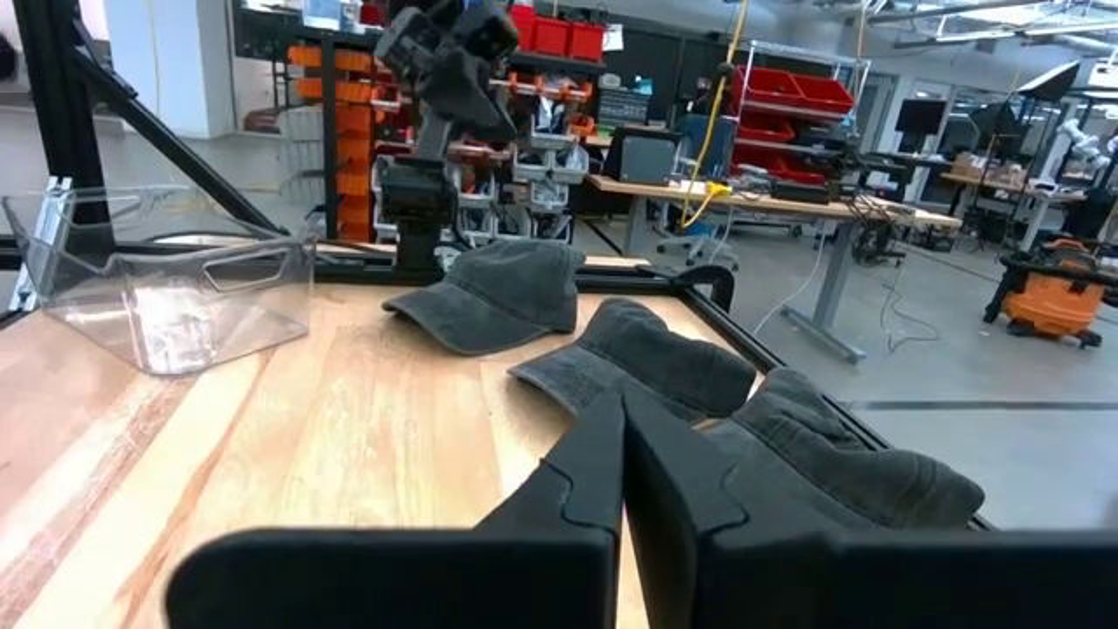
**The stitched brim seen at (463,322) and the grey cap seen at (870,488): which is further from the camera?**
The stitched brim

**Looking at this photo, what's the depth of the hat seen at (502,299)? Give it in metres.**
Roughly 0.626 metres

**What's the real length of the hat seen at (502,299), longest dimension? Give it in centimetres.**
Roughly 18.1 centimetres

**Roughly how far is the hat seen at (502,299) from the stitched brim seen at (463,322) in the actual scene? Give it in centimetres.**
Roughly 5.5 centimetres

